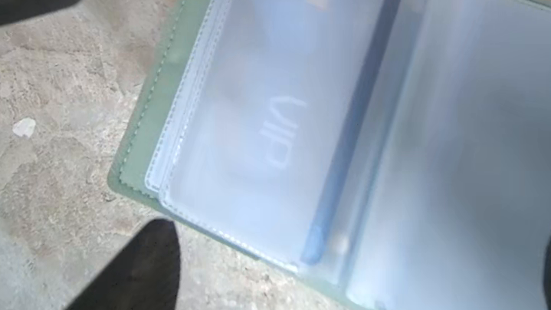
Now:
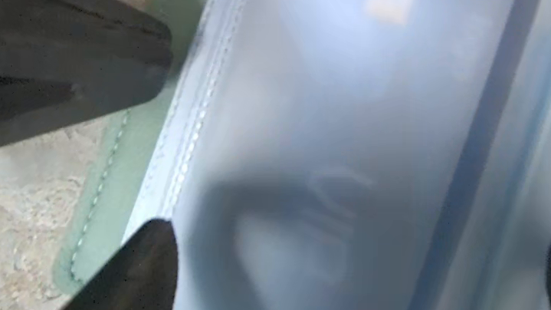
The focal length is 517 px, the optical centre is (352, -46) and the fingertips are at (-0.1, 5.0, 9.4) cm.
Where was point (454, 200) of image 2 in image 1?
[354, 113]
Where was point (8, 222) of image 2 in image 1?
[83, 152]
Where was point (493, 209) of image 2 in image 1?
[381, 118]
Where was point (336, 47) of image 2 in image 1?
[286, 23]
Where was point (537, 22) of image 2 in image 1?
[402, 4]
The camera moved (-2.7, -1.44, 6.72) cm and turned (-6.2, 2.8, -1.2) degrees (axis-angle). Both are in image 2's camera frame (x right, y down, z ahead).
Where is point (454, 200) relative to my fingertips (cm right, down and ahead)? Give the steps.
In image 1: (354, 113)
Lens distortion: small
With the camera's turn undone = (354, 113) rotated by (6.2, -2.8, 1.2) degrees = (326, 53)
Parallax in y = 53 - 200 = -147 px
Pixels from centre = 53 - (-46) = 99 px
Depth = (focal length * move down - pixels from centre * move ahead) / parallax = (517 * (-1.44) - 99 * 6.72) / (-147) = (-744.48 - 665.28) / (-147) = -1409.76 / (-147) = 9.6 cm
Right of the camera ~ 1.9 cm
Down from the camera ~ 4.3 cm
From the fingertips = (right, down, depth) - fingertips = (1.9, 4.3, 9.6) - (-0.1, 5.0, 9.4) = (2.0, -0.7, 0.2) cm
Between the fingers? maybe
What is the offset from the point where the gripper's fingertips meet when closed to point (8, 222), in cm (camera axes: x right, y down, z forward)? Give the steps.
In image 1: (83, 152)
Lens distortion: small
With the camera's turn undone = (83, 152) rotated by (6.2, -2.8, 1.2) degrees = (57, 89)
Parallax in y = 89 - 222 = -133 px
Pixels from centre = 89 - (-46) = 135 px
Depth = (focal length * move down - pixels from centre * move ahead) / parallax = (517 * (-1.44) - 135 * 6.72) / (-133) = (-744.48 - 907.2) / (-133) = -1651.68 / (-133) = 12.4 cm
Right of the camera ~ -8.2 cm
Down from the camera ~ 6.0 cm
From the fingertips = (right, down, depth) - fingertips = (-8.2, 6.0, 12.4) - (-0.1, 5.0, 9.4) = (-8.1, 1.0, 3.0) cm
Between the fingers? no
